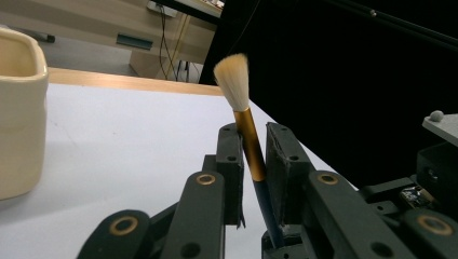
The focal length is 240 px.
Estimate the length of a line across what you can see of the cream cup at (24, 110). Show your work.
Physical size ~ 12.5 cm
Edge pixels: (24, 33), (24, 193)
Size in the image = 193 - 33 = 160 px
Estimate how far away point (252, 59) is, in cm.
148.2
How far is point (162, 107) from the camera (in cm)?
40.6
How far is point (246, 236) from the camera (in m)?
0.250
